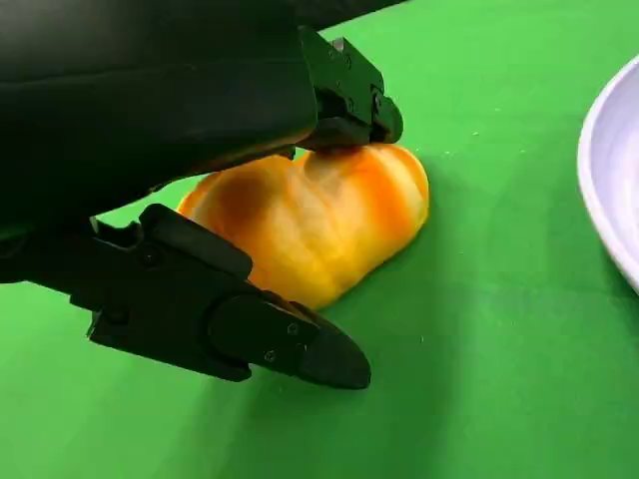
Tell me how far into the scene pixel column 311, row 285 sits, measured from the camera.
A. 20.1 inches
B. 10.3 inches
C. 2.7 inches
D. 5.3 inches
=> D
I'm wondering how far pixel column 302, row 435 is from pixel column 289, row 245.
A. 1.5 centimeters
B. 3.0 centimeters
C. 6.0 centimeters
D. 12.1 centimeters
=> C
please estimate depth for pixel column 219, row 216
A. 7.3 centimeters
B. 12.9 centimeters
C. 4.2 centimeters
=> B
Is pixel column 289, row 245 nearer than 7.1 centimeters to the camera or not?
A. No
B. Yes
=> A
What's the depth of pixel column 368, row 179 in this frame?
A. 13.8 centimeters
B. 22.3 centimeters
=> A
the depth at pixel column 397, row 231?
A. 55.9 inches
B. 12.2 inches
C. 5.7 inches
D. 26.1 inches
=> C
